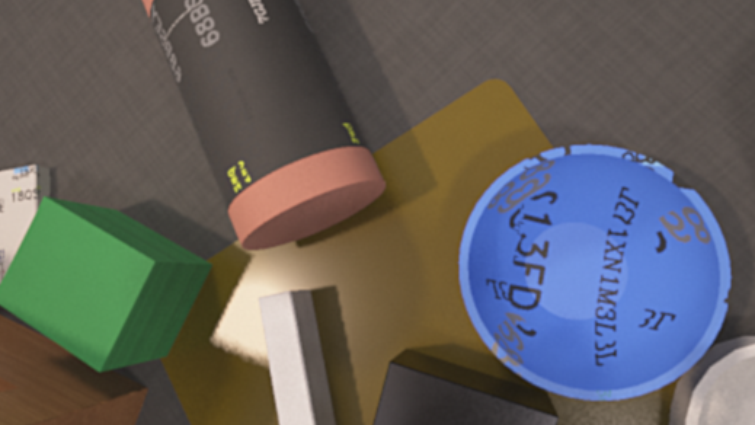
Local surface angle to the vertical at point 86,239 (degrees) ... 90
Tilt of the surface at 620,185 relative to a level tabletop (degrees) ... 58
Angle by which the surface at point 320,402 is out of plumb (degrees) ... 0
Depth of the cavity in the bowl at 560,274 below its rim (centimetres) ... 3.5
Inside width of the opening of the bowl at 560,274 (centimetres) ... 8.4
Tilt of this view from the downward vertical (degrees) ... 13
